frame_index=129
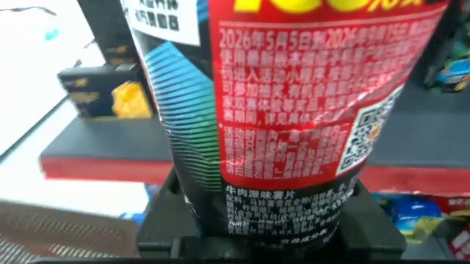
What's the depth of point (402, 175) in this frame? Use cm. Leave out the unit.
35.8
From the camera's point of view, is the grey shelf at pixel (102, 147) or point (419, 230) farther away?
point (419, 230)
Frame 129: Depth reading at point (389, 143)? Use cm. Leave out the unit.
38.5
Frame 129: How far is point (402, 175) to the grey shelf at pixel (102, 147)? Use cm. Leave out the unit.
47.1
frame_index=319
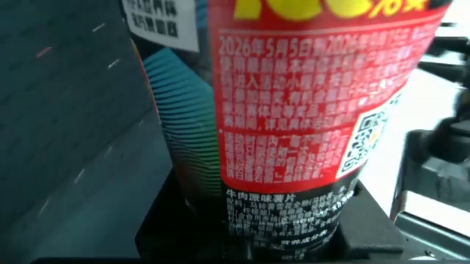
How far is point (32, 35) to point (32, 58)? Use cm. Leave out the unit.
2.2
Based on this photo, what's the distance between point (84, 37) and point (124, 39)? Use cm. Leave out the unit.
6.2
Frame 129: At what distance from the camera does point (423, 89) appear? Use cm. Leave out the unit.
48.8
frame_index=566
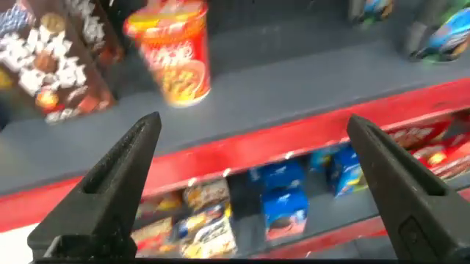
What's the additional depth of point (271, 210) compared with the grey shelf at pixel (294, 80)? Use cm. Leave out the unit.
14.1
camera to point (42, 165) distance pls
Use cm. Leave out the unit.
25.6
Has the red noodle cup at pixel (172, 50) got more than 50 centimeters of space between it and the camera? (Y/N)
N
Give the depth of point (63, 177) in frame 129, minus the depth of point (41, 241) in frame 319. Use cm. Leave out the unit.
9.6
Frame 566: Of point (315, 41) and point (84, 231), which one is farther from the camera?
point (315, 41)
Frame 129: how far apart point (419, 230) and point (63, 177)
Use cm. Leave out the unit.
80.1
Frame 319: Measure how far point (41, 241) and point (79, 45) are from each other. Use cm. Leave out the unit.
25.2
